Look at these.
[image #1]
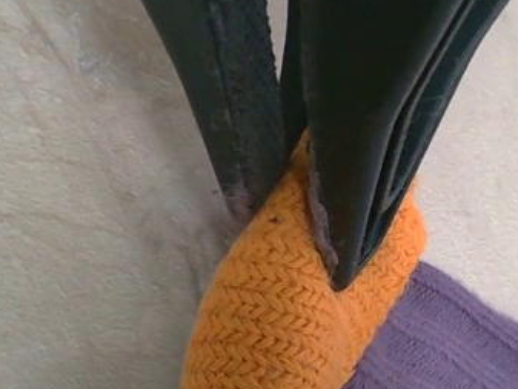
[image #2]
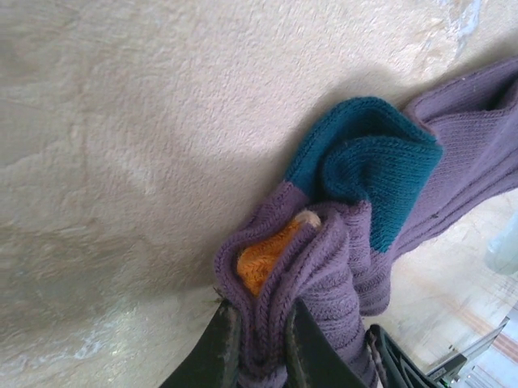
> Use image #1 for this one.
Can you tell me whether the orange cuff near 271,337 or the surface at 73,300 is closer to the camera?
The orange cuff near 271,337
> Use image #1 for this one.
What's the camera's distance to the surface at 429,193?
156 millimeters
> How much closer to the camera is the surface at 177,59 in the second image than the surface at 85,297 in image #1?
35 millimeters
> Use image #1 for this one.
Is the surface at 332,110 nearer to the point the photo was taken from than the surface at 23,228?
Yep
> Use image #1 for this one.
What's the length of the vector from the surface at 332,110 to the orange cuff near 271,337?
29 millimeters
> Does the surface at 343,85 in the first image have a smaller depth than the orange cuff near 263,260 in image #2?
Yep
